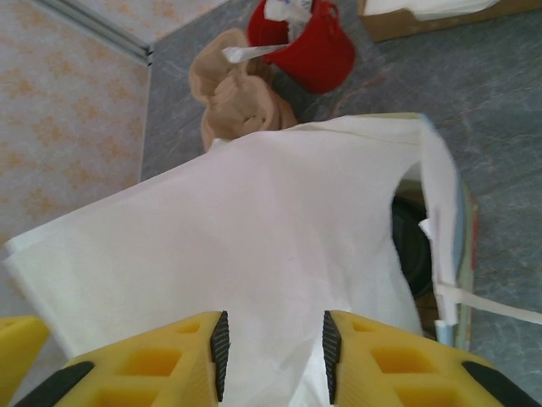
State the lateral offset of the red cup at pixel (318,59) with respect to the gripper tips. [cm] -> Estimate: 5.4 cm to the right.
What's the approach-axis offset to the red cup at pixel (318,59) from the fingertips? [cm] -> Something like 37.1 cm.
